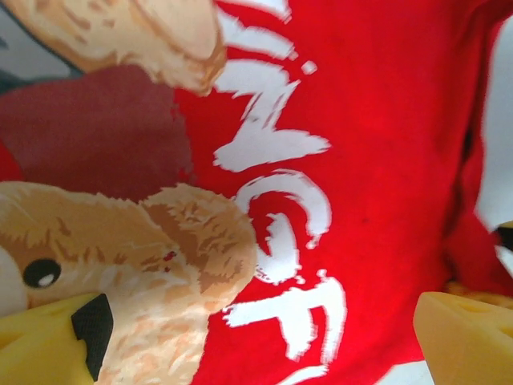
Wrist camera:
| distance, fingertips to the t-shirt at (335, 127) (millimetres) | 91 |
